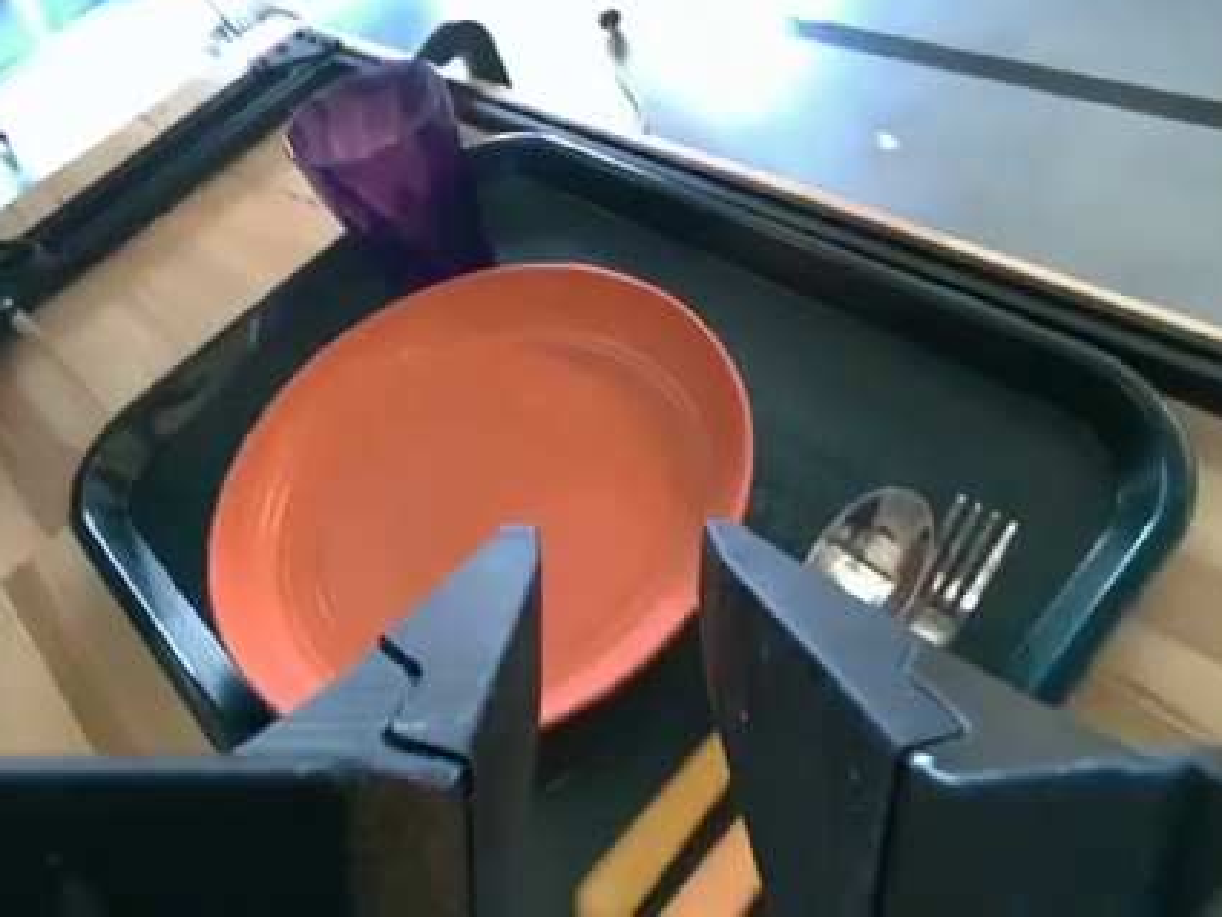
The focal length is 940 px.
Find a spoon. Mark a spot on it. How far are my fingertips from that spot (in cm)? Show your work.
Where the fingertips would meet: pixel (630, 562), depth ≈ 10.9 cm
Spoon: pixel (872, 553), depth ≈ 34.8 cm
Ahead = object depth - fingertip depth = 34.8 - 10.9 = 23.9 cm
Right of the fingertips ≈ 11.4 cm
Down from the fingertips ≈ 3.8 cm
Total distance = √(ahead² + right² + down²) = √(23.9² + 11.4² + 3.8²) = 26.8 cm
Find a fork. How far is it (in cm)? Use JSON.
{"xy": [973, 527], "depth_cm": 36.2}
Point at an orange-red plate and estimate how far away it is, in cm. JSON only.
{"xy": [527, 401], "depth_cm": 46.6}
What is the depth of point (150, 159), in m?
0.738
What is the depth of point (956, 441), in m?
0.389
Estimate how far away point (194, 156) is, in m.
0.722
